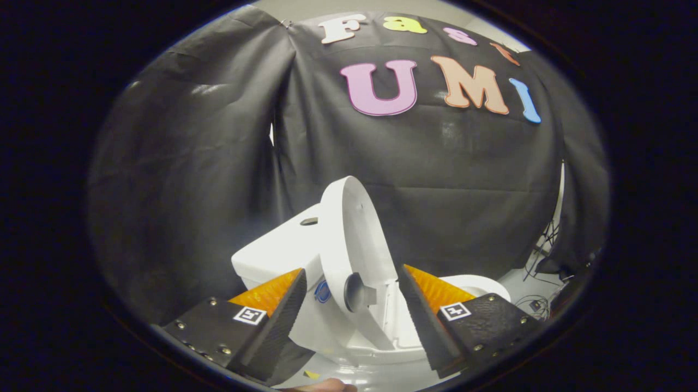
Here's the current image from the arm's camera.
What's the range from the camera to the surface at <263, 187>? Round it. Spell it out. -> Sixty-four centimetres
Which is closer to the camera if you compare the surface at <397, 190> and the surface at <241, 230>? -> The surface at <241, 230>
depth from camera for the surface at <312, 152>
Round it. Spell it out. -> Seventy-two centimetres
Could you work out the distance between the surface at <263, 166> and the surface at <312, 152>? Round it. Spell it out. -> Twenty-two centimetres
